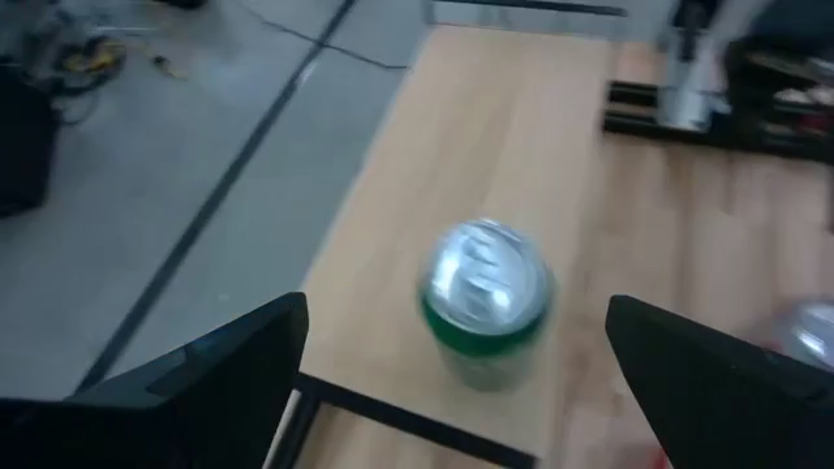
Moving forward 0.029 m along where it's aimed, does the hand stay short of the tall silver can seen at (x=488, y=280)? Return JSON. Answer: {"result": true}
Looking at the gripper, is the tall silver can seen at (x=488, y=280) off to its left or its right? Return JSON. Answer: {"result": "right"}
